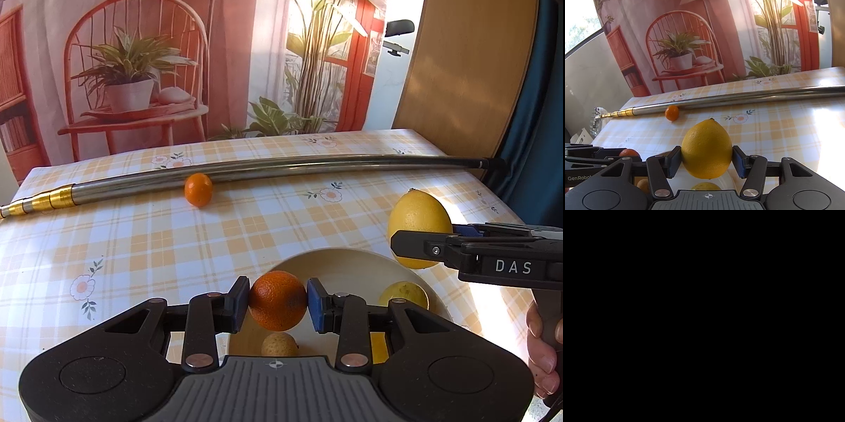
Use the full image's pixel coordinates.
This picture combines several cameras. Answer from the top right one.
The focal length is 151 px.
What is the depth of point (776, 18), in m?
0.50
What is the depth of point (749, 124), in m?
0.29
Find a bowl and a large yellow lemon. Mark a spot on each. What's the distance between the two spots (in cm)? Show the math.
Bowl: pixel (729, 179), depth ≈ 17.9 cm
Large yellow lemon: pixel (706, 148), depth ≈ 11.8 cm
Difference across the image ≈ 6.5 cm
Depth difference = 17.9 − 11.8 = 6.1 cm
Straight-line distance = √(difference across the image² + depth difference²) = √(6.5² + 6.1²) = 8.9 cm
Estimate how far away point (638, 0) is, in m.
0.58
